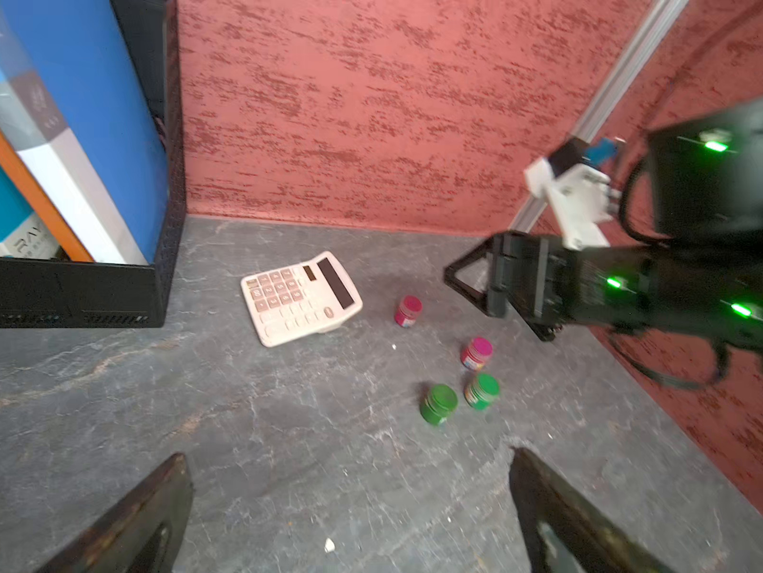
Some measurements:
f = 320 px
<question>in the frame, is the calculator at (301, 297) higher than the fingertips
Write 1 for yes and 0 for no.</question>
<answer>1</answer>
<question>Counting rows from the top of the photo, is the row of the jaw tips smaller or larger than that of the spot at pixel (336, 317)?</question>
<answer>larger</answer>
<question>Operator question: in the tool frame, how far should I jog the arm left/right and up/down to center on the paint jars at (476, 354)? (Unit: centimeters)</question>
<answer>right 18.2 cm and down 20.4 cm</answer>
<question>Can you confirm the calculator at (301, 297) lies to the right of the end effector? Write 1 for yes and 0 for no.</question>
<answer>0</answer>
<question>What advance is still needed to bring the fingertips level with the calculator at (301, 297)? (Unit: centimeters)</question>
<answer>33.3 cm</answer>
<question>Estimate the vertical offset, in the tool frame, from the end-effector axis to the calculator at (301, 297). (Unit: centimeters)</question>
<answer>down 13.2 cm</answer>
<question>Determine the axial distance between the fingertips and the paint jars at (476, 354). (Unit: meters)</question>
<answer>0.307 m</answer>
